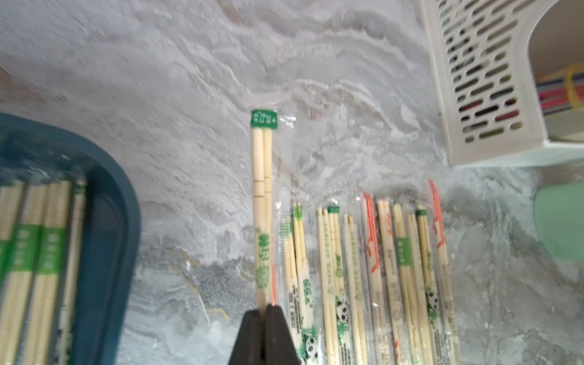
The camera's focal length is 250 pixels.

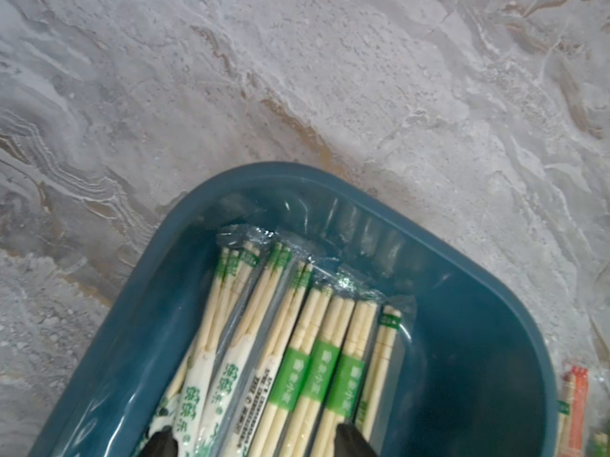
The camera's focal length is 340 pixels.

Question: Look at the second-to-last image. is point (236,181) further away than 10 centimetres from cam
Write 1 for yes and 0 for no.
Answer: 1

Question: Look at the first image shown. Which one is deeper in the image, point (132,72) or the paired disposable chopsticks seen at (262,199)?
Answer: Point (132,72)

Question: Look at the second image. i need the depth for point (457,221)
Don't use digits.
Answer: Twenty-two centimetres

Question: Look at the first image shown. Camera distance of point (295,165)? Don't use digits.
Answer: Twenty-four centimetres

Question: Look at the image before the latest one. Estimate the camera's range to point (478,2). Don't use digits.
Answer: Thirty centimetres

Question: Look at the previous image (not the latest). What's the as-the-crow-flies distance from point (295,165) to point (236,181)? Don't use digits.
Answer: Six centimetres

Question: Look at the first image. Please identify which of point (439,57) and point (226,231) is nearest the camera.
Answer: Point (226,231)

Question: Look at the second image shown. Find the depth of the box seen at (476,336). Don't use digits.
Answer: Sixteen centimetres

